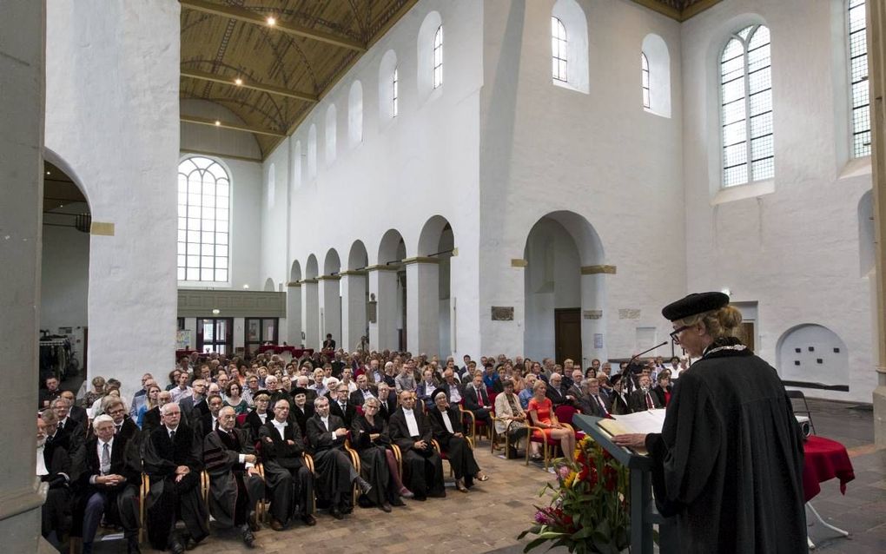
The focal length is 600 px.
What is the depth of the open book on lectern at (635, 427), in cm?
257.6
